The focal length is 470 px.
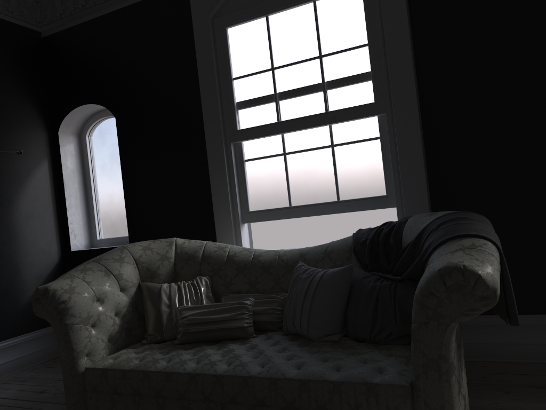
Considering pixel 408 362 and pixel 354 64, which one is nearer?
pixel 408 362

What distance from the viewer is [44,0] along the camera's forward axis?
5116 mm

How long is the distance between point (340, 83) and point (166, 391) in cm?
257

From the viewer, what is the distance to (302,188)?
13.1 feet

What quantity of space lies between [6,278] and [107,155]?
166 centimetres

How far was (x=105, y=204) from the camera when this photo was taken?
5407 mm

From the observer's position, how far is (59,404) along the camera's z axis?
139 inches

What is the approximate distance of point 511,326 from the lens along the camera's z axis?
11.1 feet

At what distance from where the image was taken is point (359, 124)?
3760 mm

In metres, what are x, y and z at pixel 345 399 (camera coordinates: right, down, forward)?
(0.34, 0.85, 2.19)

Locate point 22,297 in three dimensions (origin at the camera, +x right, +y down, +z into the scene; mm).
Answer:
(-2495, 828, 4711)

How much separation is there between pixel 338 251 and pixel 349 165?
88 centimetres

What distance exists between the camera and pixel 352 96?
372 cm

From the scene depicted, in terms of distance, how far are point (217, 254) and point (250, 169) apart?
3.00 feet

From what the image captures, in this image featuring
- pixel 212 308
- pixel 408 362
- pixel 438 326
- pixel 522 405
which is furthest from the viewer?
pixel 212 308

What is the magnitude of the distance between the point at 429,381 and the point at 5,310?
4.10 m

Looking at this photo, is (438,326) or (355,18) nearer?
(438,326)

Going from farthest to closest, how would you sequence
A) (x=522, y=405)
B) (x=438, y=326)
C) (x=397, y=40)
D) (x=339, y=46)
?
1. (x=339, y=46)
2. (x=397, y=40)
3. (x=522, y=405)
4. (x=438, y=326)

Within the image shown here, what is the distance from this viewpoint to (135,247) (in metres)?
3.62

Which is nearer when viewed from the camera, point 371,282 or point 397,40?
point 371,282

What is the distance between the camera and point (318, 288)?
2.88 m

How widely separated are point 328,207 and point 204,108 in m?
1.44

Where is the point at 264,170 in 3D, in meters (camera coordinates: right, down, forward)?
(-0.08, -0.39, 4.13)
